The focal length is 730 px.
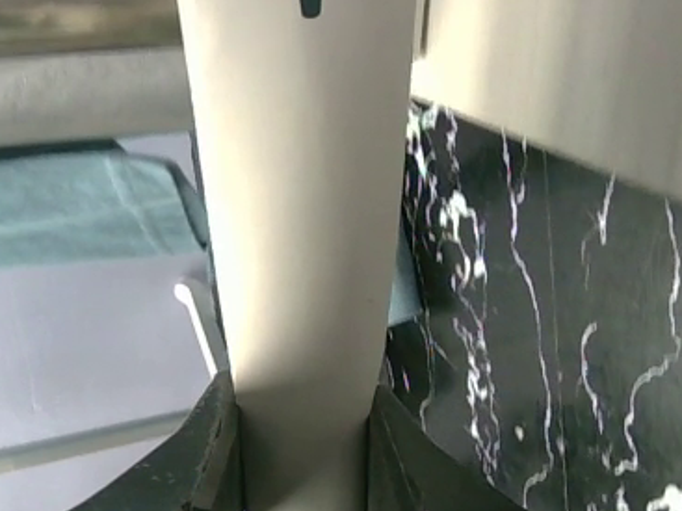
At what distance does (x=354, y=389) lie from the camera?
12.1 cm

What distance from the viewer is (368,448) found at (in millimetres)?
119

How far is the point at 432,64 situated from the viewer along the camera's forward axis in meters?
0.21

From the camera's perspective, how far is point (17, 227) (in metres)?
0.30

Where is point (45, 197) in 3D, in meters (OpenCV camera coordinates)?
(-0.116, -0.023, 0.284)

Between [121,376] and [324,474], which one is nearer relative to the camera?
[324,474]

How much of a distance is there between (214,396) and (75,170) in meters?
0.18

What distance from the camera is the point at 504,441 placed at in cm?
32.5

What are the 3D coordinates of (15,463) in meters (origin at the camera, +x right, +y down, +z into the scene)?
(-0.310, 0.198, 0.670)

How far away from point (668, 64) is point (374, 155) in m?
0.07

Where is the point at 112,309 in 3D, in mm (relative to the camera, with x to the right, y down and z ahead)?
(-267, 63, 839)

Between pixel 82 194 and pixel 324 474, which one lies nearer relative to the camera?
pixel 324 474

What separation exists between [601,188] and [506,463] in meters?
0.14

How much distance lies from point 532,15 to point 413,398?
26.8 centimetres

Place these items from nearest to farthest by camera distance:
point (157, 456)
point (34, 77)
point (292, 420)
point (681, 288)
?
point (157, 456) < point (292, 420) < point (681, 288) < point (34, 77)

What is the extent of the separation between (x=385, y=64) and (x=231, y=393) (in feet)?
0.20

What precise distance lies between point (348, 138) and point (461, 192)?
0.23 metres

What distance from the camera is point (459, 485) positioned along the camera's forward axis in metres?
0.09

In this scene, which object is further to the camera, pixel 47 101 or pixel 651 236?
pixel 47 101

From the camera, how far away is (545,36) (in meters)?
0.17

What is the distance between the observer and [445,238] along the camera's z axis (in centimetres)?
34.6

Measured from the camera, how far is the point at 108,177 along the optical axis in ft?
0.92

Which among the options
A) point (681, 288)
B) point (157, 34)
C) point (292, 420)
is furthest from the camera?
point (157, 34)
